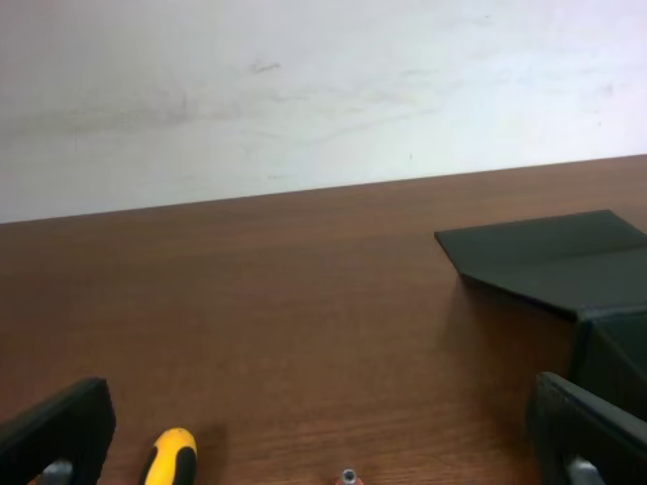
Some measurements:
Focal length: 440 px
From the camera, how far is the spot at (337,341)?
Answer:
14.0 inches
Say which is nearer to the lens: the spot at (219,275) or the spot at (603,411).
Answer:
the spot at (603,411)
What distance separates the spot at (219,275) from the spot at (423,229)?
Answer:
9.3 inches
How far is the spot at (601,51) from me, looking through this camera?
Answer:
22.5 inches
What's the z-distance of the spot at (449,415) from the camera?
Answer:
11.2 inches
